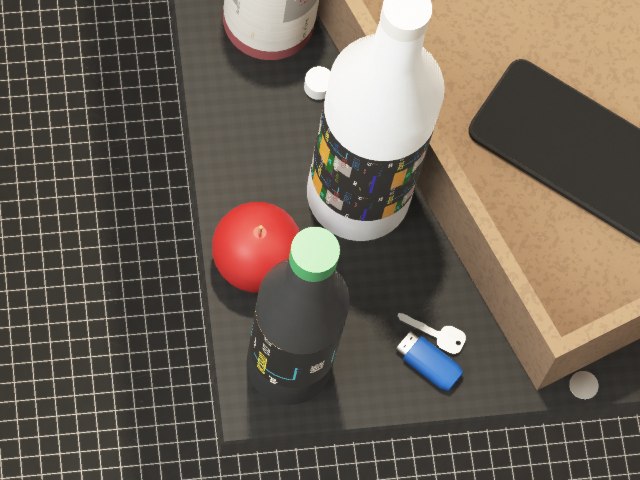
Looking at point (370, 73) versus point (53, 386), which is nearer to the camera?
point (370, 73)

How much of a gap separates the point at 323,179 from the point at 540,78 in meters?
0.209

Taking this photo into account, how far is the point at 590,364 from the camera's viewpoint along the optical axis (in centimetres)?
167.0

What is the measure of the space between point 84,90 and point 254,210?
0.971 meters

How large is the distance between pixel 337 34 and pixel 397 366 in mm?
254

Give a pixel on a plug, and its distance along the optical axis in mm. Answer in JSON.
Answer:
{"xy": [430, 361], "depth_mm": 1648}

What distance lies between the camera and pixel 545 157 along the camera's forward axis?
1.712 meters

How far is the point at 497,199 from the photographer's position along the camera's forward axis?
170.5cm

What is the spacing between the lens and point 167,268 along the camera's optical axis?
8.209 ft

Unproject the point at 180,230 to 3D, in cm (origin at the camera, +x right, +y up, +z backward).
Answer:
(-15.0, 1.0, -251.9)

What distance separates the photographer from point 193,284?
2498 millimetres

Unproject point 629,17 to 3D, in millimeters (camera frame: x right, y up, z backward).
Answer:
(234, 168, -1767)

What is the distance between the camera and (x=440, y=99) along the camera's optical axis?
152.3 cm

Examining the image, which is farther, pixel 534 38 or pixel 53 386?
pixel 53 386

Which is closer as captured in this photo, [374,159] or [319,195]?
[374,159]

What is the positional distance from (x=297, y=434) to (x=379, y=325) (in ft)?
0.330

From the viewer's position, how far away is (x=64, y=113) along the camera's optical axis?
2556 mm

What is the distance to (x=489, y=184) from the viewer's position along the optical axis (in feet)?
5.608

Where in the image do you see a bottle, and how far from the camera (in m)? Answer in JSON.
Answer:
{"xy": [298, 320], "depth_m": 1.494}
